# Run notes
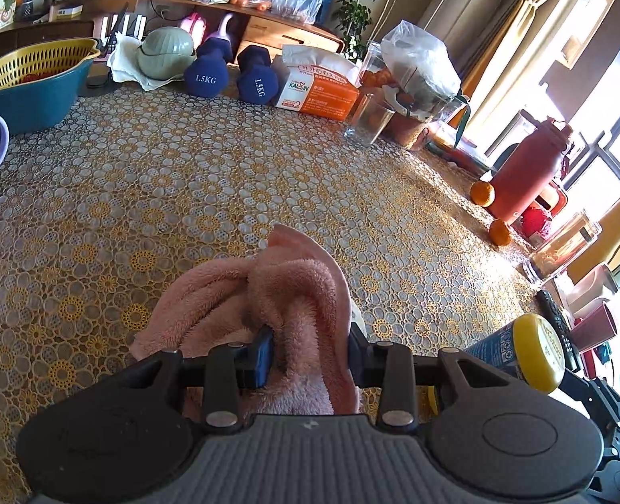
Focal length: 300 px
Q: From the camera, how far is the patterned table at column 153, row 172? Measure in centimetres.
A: ~25.3 cm.
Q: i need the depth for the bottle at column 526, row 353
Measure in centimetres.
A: ~14.3 cm.
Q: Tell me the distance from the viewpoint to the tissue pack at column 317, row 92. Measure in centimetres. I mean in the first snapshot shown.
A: ~42.0 cm.
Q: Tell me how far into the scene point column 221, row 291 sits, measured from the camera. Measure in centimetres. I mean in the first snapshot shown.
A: ~14.6 cm.
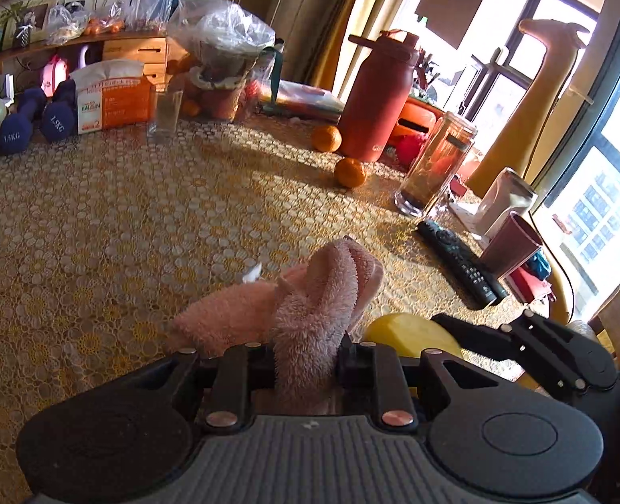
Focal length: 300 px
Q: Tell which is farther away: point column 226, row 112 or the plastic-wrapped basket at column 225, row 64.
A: Point column 226, row 112.
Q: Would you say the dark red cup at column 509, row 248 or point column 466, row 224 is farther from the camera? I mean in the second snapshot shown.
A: Point column 466, row 224.
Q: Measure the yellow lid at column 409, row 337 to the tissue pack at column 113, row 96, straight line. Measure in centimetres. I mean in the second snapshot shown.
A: ~48.4 cm.
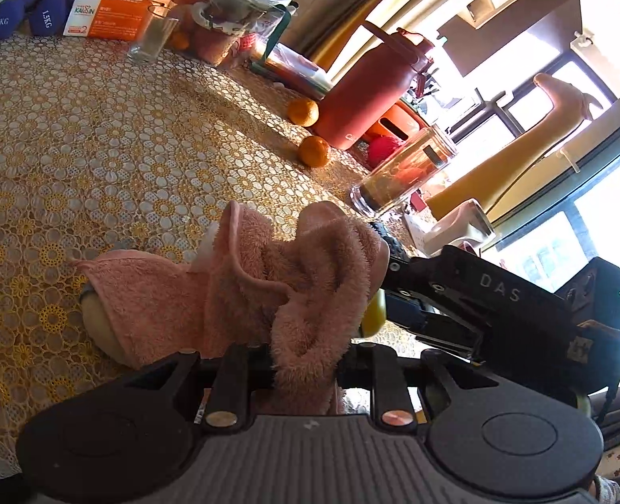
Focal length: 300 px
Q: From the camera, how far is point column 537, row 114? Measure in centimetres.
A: ~198.0 cm.
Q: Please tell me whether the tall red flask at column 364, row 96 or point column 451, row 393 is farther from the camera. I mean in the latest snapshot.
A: The tall red flask at column 364, row 96.
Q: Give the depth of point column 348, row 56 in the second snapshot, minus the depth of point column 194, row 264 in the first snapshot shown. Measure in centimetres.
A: 116.6 cm.
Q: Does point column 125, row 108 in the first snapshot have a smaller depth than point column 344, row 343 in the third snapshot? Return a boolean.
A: False
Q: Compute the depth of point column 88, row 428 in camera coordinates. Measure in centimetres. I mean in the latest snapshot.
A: ~4.5 cm.
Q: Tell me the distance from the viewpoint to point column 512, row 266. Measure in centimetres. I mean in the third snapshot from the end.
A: ~44.8 cm.
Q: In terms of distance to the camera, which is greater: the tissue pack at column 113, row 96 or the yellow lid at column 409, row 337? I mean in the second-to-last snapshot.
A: The tissue pack.
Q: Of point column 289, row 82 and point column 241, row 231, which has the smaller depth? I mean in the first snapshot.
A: Point column 241, row 231.
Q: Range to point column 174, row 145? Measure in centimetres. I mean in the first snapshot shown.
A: ~28.7 cm.
